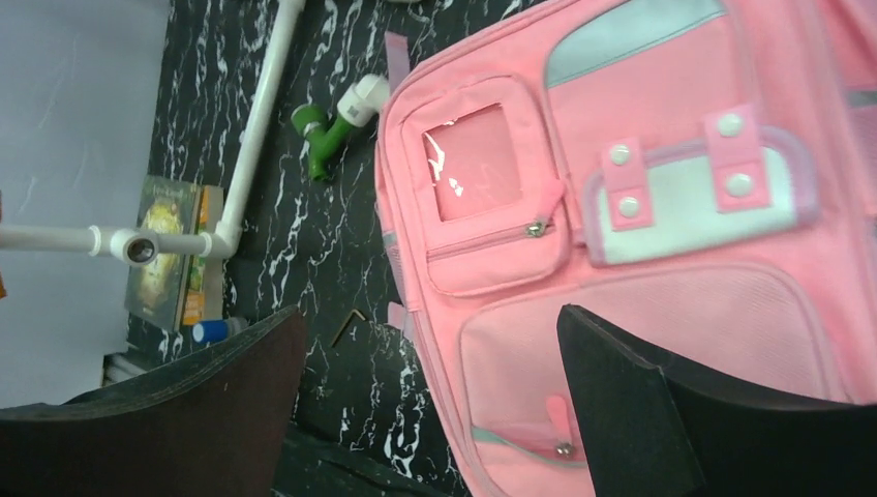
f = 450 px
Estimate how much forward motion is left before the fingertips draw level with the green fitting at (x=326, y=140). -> 13.9 inches
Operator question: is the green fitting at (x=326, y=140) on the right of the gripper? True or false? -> false
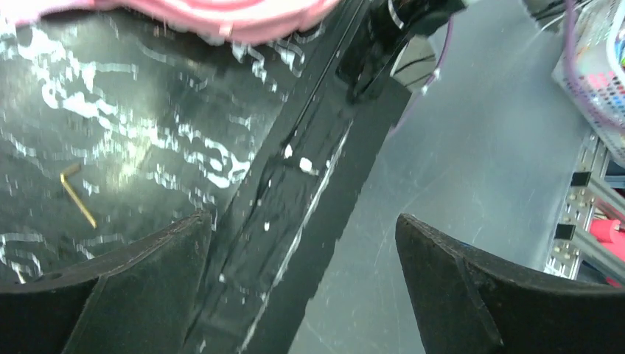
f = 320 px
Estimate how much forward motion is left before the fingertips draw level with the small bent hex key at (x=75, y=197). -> 4.2 inches
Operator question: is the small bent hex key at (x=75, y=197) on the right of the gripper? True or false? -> false
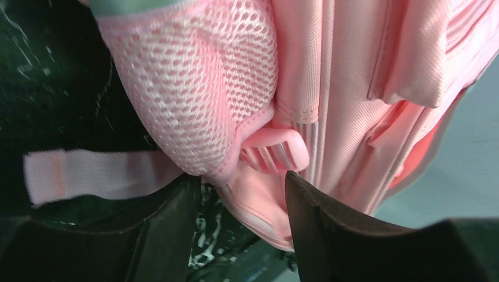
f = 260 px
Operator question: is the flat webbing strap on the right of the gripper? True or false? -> false
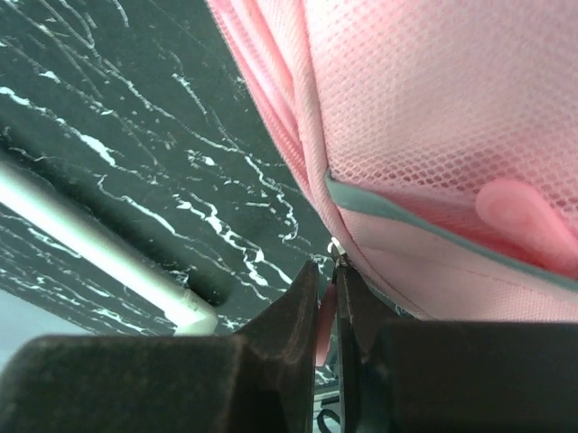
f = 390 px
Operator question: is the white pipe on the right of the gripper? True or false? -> false
